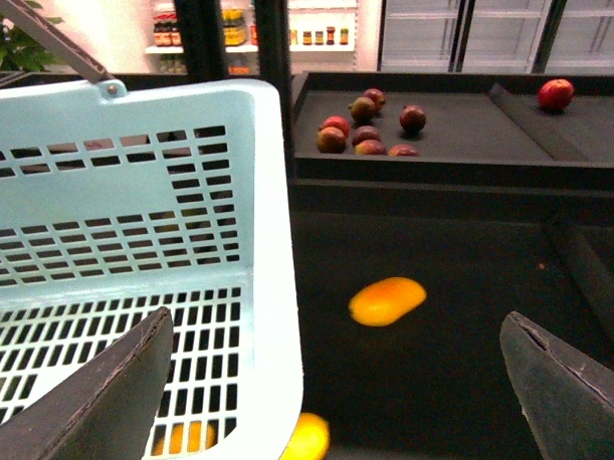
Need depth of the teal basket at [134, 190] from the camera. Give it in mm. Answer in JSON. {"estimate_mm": 340}
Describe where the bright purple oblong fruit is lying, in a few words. It's yellow-orange, on the dark surface.
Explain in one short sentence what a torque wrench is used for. A torque wrench tightens bolts or nuts to a specific torque.
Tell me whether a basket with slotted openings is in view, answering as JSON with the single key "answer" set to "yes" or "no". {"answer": "yes"}
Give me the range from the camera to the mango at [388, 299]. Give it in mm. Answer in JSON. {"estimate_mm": 532}
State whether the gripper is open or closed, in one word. Open
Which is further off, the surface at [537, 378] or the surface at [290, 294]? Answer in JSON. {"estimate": "surface at [290, 294]"}
